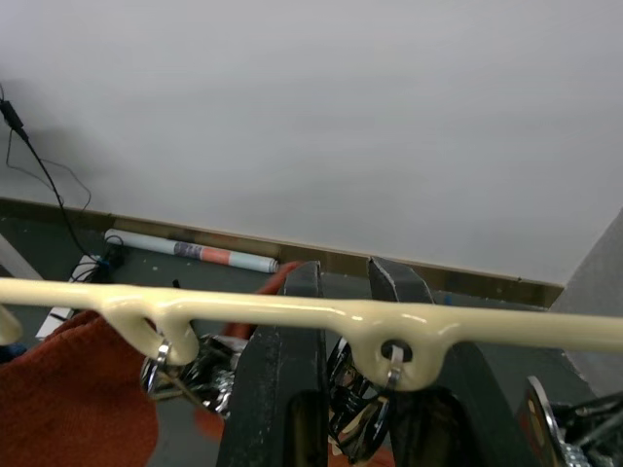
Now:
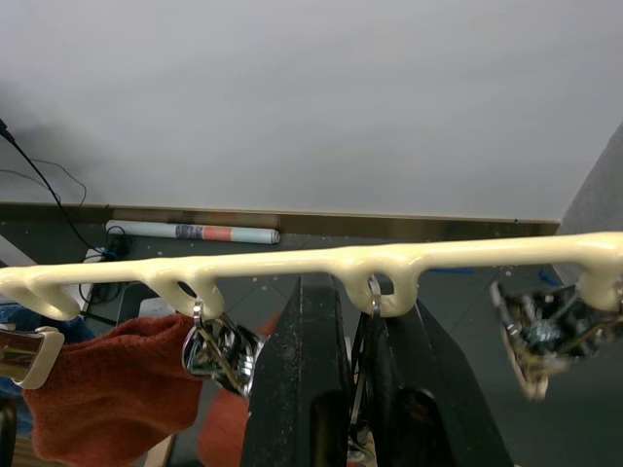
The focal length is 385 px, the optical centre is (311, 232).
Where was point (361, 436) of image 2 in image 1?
on the gripper
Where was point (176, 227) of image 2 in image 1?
[175, 244]
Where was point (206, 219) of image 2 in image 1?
[207, 240]
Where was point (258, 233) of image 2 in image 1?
[257, 260]
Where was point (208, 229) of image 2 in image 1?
[207, 250]
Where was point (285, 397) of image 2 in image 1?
on the gripper
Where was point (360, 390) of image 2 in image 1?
on the gripper
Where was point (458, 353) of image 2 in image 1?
on the gripper
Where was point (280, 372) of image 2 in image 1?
on the gripper
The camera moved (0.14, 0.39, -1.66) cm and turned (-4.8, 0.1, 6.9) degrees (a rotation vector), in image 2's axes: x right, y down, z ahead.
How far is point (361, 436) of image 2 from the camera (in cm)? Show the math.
Match in image 1: it moves with the camera, so can't triangulate
Depth ≈ 7.4 cm
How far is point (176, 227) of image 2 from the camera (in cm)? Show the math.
Match in image 1: (175, 244)
Lens distortion: small
With the camera's turn undone = (175, 244) rotated by (4.8, -0.1, -6.9) degrees = (175, 228)
Disparity in x = 175 - 176 = -1 px, too small to triangulate
Depth ≈ 120.1 cm
